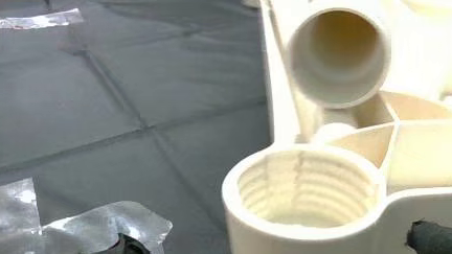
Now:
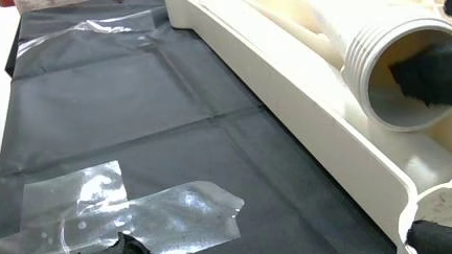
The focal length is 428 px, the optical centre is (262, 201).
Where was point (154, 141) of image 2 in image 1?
[75, 156]
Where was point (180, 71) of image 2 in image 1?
[109, 77]
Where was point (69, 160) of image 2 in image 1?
out of view
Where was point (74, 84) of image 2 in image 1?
out of view
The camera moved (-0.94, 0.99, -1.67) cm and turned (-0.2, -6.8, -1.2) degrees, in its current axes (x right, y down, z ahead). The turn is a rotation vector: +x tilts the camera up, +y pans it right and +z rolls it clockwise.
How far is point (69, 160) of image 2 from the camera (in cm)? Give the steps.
Match in image 1: out of view, so can't triangulate
Estimated depth ≈ 28.6 cm
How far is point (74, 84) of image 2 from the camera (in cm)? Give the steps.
Match in image 1: out of view, so can't triangulate
Estimated depth ≈ 39.5 cm
